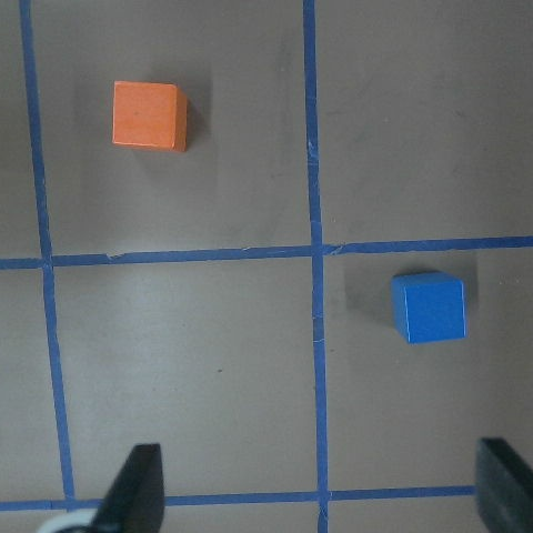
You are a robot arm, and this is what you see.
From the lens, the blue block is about 42.0 cm away.
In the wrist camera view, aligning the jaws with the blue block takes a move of 10.9 cm to the right and 0.6 cm up.
